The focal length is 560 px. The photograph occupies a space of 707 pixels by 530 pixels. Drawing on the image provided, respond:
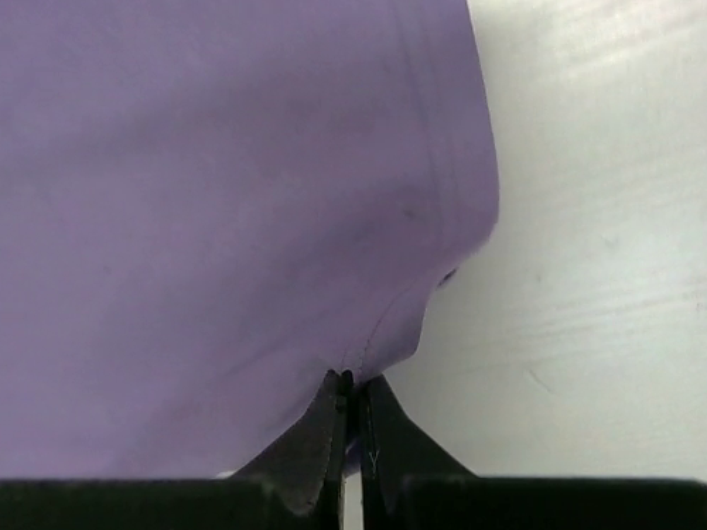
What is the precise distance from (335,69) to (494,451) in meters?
0.144

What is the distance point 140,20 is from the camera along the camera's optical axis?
178 mm

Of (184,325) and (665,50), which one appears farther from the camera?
(184,325)

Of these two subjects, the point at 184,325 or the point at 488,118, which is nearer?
the point at 488,118

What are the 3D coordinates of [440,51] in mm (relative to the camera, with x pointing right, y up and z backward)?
(25, 62, -164)

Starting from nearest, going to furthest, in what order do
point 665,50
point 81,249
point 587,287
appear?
point 665,50 → point 587,287 → point 81,249

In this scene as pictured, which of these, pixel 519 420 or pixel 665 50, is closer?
pixel 665 50

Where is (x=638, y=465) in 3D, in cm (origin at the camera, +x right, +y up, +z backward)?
(10.2, -7.2, -19.3)

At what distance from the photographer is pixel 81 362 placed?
0.227 meters

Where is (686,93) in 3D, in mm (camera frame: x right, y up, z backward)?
(93, 48, -155)

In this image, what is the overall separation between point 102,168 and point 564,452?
19.4 centimetres

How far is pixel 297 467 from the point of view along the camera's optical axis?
0.265 ft

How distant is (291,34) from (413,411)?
13.5 centimetres

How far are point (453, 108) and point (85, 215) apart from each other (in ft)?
0.445

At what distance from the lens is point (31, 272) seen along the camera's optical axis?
21.7cm

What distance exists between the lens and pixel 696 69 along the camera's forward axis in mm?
153

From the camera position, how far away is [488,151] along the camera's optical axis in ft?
0.558

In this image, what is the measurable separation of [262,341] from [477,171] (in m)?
0.098

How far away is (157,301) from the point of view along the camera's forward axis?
0.690ft

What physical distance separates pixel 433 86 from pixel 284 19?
4.9 cm

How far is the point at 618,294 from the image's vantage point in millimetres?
176

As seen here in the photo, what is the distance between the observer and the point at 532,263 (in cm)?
17.8

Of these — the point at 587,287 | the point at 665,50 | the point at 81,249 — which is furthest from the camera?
the point at 81,249
